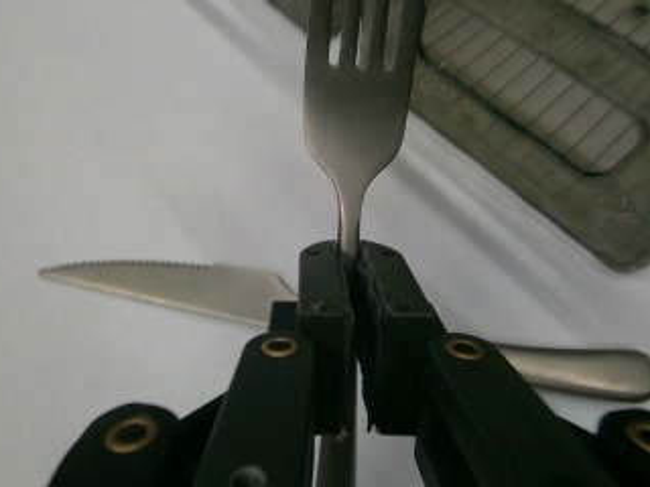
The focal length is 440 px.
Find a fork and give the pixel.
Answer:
[362,96]

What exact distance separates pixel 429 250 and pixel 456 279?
15 mm

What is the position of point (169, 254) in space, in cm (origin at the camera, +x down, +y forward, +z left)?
(0.5, 17.6, 6.3)

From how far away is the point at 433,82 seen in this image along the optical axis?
18.1 cm

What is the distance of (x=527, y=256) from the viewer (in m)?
0.177

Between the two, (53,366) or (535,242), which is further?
(535,242)

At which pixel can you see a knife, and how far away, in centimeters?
(177, 287), 17.0 centimeters

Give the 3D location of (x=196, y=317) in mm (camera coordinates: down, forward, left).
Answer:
(28, 166, 49)

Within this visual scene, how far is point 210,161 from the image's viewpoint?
0.194 m

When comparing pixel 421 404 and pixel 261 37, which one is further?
pixel 261 37

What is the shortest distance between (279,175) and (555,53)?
108 millimetres

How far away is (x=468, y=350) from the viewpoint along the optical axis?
0.069 metres

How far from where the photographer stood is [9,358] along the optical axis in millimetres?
160

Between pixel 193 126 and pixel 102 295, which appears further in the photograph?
pixel 193 126

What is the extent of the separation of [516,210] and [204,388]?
141mm

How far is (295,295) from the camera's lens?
0.555 feet

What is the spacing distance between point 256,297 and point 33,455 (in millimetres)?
94

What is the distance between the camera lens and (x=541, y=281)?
17.2cm

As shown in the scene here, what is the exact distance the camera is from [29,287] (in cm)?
17.0
